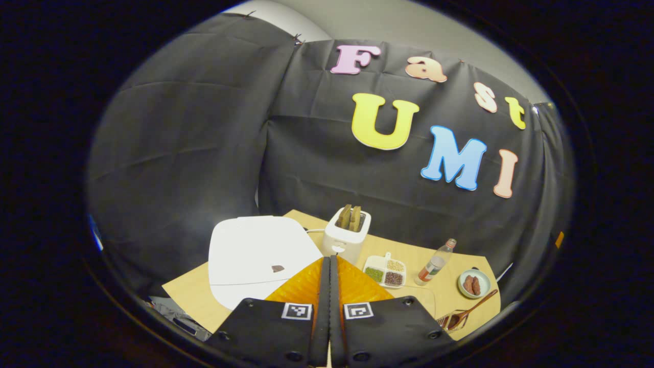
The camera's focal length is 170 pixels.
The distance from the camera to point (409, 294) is 39.7 cm.
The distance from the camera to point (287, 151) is 94.0 cm.
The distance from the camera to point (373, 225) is 90.3 cm.
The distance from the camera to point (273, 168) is 100.2 cm.
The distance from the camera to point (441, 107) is 60.3 cm.
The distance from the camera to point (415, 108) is 65.9 cm.
